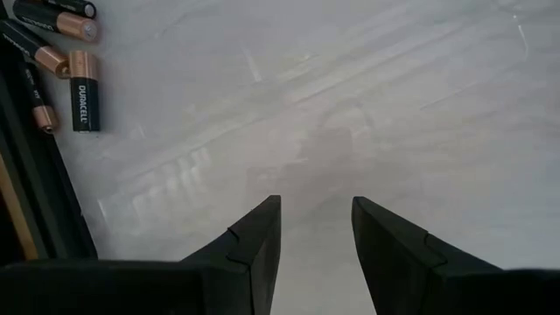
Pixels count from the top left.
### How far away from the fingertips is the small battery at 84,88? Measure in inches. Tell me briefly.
Something like 6.3 in.

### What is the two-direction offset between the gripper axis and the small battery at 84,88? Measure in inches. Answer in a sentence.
You'd move 5.2 in to the left and 1.5 in up.

